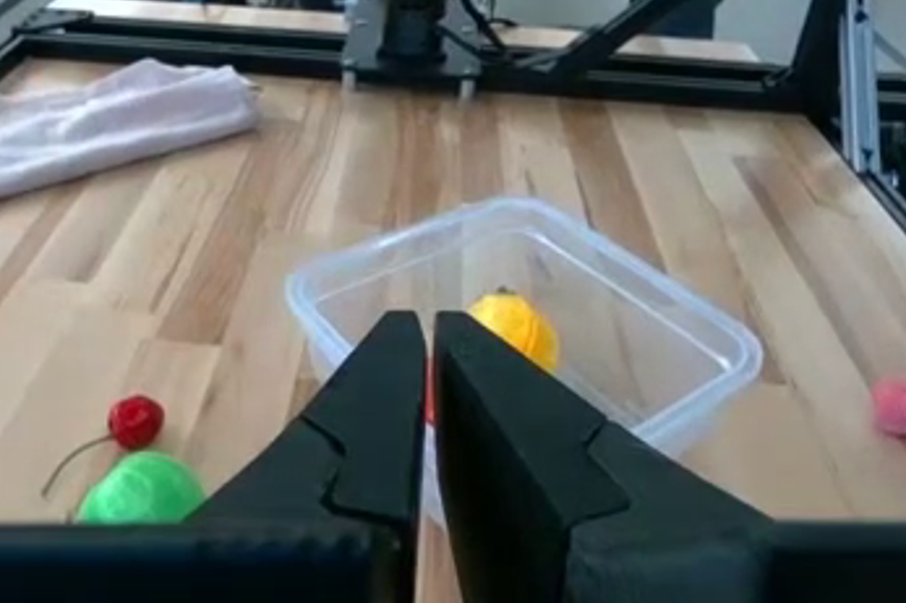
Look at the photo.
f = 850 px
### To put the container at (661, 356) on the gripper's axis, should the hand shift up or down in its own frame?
down

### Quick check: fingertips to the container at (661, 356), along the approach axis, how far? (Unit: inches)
10.8 in

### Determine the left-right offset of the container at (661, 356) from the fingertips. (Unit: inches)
right: 5.4 in

